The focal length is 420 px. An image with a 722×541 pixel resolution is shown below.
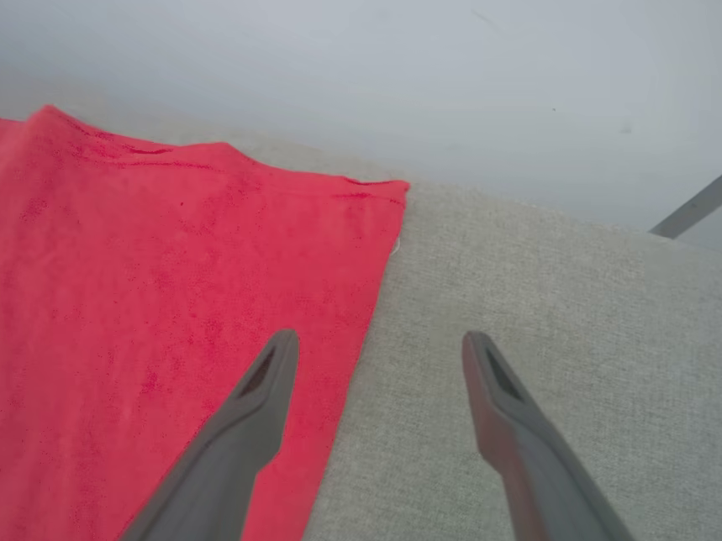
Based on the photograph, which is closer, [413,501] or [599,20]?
[413,501]

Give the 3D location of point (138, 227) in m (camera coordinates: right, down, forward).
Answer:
(-0.128, -0.025, 0.243)

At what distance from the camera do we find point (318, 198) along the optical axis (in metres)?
0.26

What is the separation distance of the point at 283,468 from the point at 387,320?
0.09m

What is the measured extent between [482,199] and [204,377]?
0.653 feet

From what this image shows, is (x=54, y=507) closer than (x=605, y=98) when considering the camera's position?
Yes

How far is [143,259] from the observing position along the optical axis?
235 millimetres

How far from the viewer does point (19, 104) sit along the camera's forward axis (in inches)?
11.20

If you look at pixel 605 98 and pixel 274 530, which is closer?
pixel 274 530

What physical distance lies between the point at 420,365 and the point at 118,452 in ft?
0.49

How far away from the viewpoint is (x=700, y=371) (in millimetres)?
237

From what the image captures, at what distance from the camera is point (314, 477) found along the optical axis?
0.20 metres

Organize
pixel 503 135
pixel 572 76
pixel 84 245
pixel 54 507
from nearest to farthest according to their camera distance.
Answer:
1. pixel 54 507
2. pixel 84 245
3. pixel 572 76
4. pixel 503 135

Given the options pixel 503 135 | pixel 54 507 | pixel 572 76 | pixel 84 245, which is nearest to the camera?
pixel 54 507

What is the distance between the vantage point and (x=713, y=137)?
328mm

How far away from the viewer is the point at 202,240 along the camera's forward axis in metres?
0.24

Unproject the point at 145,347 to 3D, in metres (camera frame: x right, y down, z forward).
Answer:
(-0.109, 0.039, 0.216)

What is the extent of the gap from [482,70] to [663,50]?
0.13m

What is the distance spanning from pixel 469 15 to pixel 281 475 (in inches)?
12.63

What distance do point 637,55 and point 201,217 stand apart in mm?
317

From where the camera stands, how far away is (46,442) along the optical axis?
0.642 feet

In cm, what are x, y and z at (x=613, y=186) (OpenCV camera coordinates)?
(25.6, -8.5, 41.3)

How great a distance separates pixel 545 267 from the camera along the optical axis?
0.26 meters
